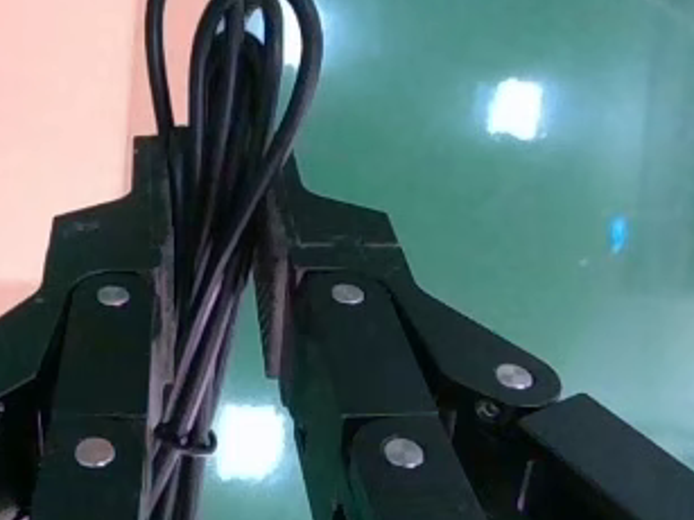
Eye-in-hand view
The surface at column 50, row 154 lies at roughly 48.7 cm from the camera.
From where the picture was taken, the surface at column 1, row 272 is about 46.8 cm away.
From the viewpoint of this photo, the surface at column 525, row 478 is 10.3 cm away.
